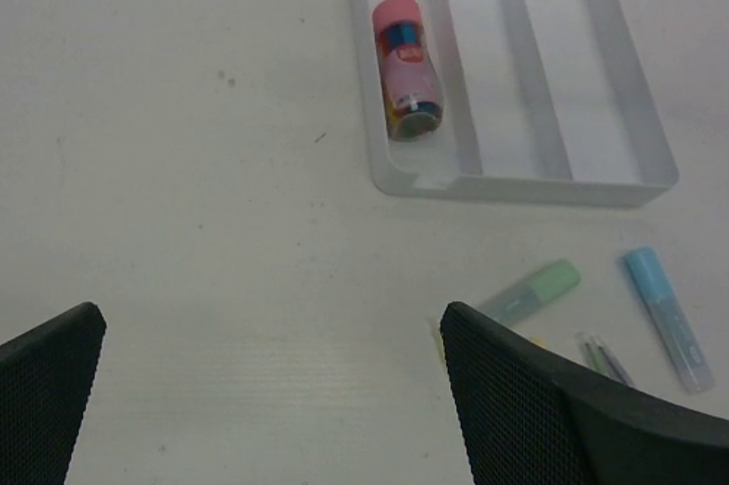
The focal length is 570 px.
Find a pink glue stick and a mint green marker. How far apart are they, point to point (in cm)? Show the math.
Pink glue stick: pixel (407, 64), depth ≈ 45.1 cm
Mint green marker: pixel (531, 289), depth ≈ 43.4 cm
Offset in the image plane ≈ 20.0 cm
Depth offset = 45.1 − 43.4 = 1.7 cm
Straight-line distance = √(offset in the image plane² + depth offset²) = √(20.0² + 1.7²) = 20.1 cm
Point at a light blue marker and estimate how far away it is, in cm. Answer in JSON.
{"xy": [667, 338], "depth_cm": 44.9}
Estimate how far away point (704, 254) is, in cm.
49.2
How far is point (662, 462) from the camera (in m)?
0.058
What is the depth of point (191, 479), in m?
0.346
